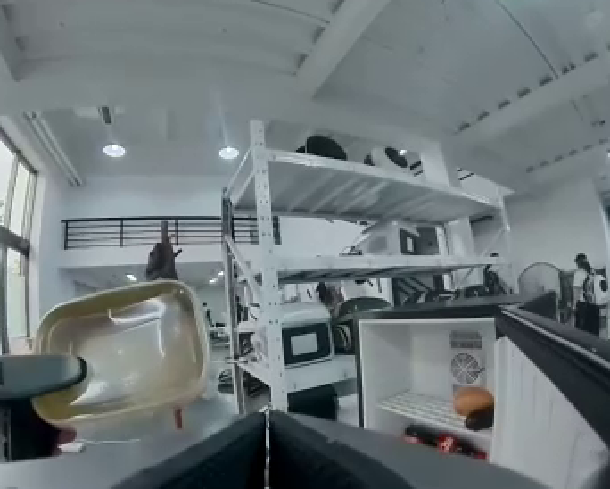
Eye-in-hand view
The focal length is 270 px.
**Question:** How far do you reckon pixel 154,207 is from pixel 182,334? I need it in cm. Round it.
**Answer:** 681

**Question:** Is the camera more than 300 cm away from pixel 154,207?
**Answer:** Yes.

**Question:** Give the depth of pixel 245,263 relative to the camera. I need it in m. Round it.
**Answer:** 1.18

